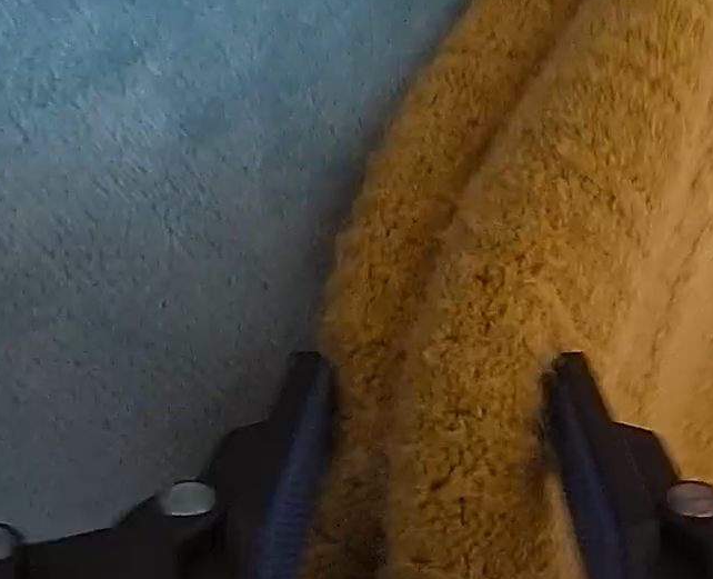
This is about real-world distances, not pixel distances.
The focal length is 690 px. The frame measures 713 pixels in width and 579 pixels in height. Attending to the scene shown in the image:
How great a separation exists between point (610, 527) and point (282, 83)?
3.88 inches

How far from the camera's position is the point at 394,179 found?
0.450 feet

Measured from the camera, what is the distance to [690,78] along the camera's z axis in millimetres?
133

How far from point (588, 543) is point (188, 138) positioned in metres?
0.093

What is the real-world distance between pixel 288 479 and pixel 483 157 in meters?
0.080

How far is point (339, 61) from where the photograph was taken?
13.8 centimetres

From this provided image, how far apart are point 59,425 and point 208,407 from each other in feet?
0.106

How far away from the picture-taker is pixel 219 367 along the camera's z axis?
5.43 inches

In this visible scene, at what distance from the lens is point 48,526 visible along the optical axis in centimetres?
11.9

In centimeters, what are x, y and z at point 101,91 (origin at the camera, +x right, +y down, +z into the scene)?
(-4.3, -3.1, 10.5)

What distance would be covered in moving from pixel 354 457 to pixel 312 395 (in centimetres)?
1.8

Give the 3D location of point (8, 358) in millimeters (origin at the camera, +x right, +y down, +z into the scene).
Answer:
(-60, 14, 107)

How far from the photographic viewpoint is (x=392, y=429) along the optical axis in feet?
0.363

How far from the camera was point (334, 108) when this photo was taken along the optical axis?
14.0cm

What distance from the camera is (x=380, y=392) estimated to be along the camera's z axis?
0.122 m

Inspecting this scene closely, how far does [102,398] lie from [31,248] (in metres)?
0.032

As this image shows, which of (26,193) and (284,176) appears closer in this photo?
(26,193)

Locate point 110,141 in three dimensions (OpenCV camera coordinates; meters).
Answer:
(-0.042, -0.024, 0.109)

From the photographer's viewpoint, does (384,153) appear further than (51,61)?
Yes

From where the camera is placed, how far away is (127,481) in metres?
0.129

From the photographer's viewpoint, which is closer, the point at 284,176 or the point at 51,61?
the point at 51,61
